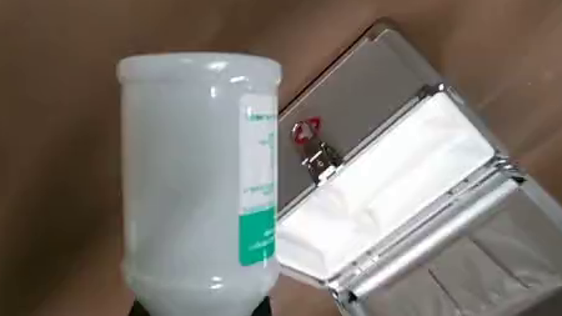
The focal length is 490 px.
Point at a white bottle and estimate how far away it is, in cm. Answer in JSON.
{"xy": [199, 111], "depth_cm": 11.8}
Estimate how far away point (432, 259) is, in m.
0.538
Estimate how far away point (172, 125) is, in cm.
11.9
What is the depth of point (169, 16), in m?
0.420
